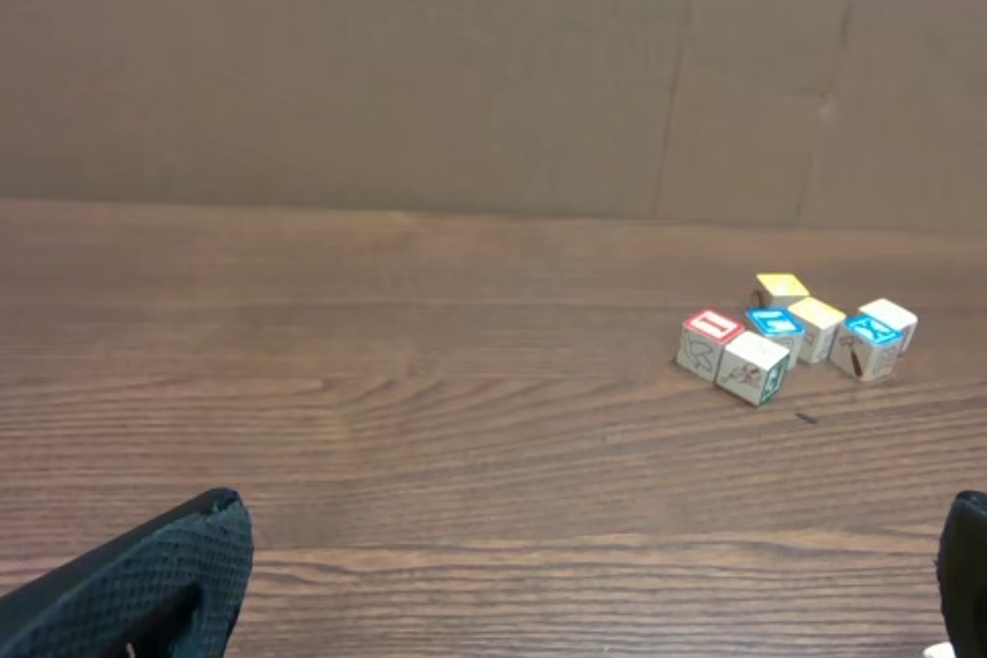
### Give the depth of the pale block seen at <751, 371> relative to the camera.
The depth is 393mm.

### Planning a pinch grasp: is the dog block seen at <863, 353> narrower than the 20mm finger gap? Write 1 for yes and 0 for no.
0

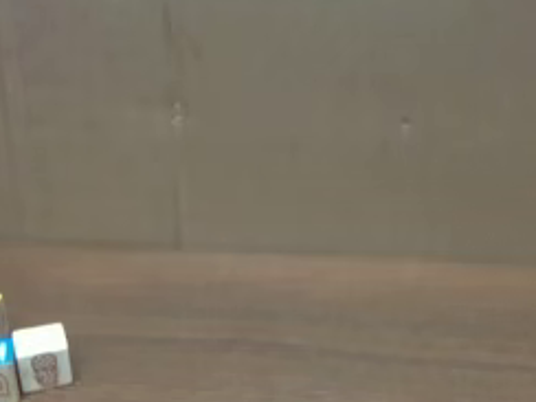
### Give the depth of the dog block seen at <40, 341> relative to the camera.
The depth is 441mm.

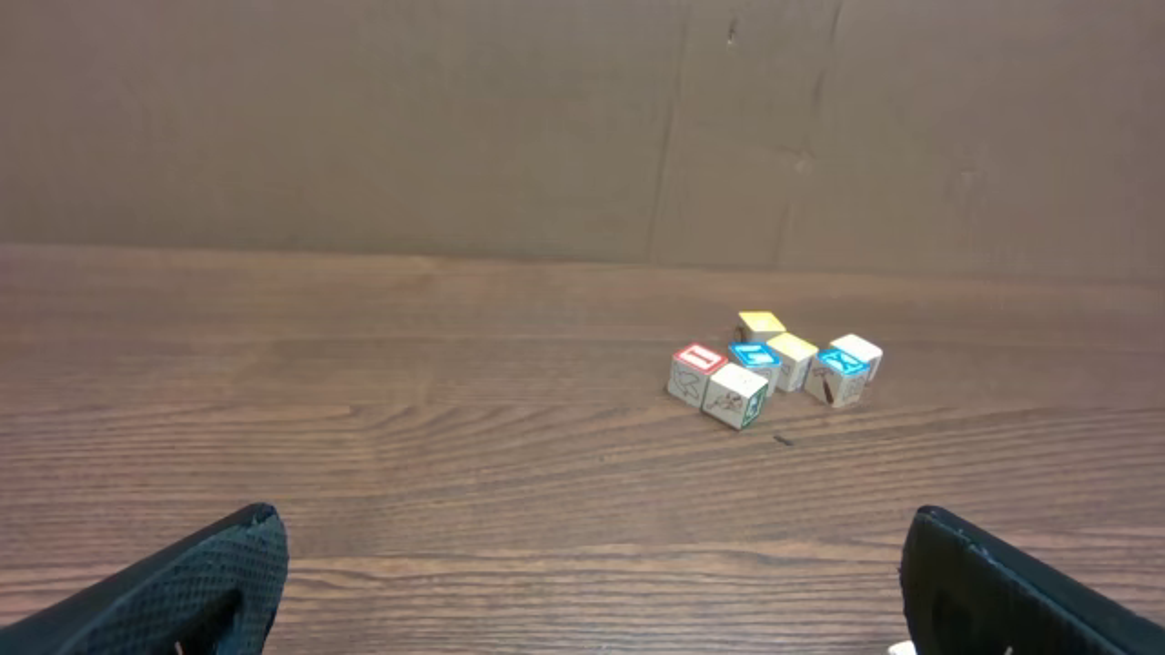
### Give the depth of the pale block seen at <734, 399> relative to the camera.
The depth is 394mm.

